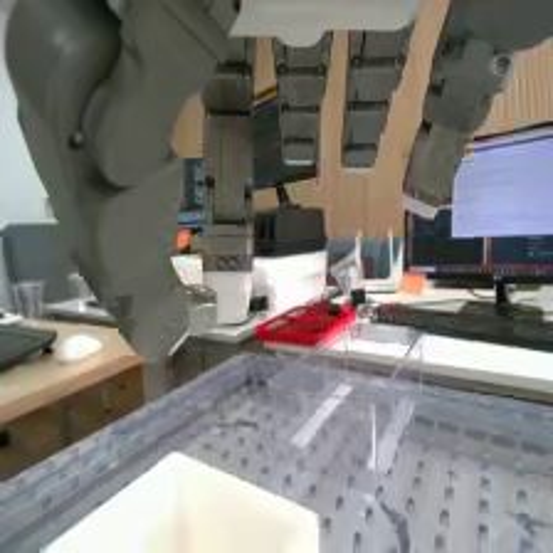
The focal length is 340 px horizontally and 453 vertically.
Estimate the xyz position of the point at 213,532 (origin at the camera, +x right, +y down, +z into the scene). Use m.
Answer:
(-0.040, 0.116, 0.202)

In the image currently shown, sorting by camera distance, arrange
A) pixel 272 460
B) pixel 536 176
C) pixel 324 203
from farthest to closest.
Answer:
1. pixel 324 203
2. pixel 536 176
3. pixel 272 460

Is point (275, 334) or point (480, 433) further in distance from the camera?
point (275, 334)

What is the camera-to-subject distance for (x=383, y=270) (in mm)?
2561

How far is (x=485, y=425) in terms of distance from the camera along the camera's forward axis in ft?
1.169

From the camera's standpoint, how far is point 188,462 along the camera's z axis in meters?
0.220

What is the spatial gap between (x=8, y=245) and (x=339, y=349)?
117.15 inches

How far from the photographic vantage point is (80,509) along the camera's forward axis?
0.928 feet

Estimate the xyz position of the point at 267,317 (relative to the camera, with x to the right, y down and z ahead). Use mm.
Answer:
(-41, 106, 1137)

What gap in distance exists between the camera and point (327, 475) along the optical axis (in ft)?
0.991

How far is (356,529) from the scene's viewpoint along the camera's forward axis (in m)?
0.245

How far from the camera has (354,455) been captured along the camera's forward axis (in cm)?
30.2

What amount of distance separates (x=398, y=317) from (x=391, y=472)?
0.722 m

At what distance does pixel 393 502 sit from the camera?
10.52 inches

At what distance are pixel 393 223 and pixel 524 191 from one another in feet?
5.931

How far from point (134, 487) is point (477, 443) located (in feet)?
1.018

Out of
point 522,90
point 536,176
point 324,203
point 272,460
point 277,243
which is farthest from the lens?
point 324,203

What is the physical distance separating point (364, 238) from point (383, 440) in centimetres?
260.5

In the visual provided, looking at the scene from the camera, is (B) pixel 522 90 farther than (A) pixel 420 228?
Yes

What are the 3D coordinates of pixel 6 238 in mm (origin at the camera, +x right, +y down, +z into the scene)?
(-2056, -210, 2518)

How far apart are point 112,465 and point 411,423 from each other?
314 millimetres

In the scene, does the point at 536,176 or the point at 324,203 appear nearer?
the point at 536,176

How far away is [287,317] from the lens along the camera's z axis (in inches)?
40.30
